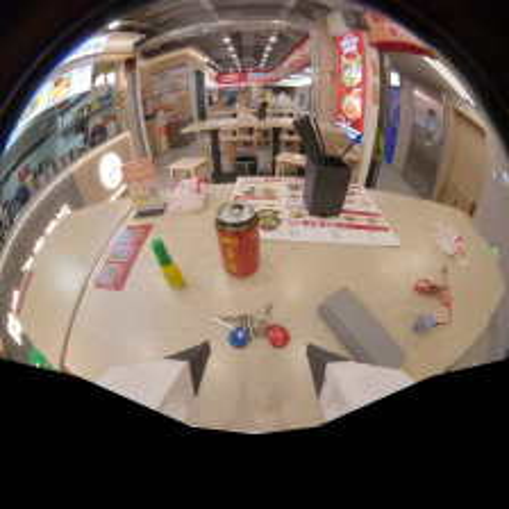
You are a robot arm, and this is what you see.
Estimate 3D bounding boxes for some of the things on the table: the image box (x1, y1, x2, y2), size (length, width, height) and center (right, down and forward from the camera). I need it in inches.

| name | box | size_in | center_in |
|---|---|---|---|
| red soda can | [214, 202, 259, 277] | [2.3, 1.9, 4.4] | [-1.0, -0.5, 11.8] |
| yellow glue bottle | [152, 239, 186, 289] | [1.1, 0.8, 3.7] | [-5.0, 0.9, 11.1] |

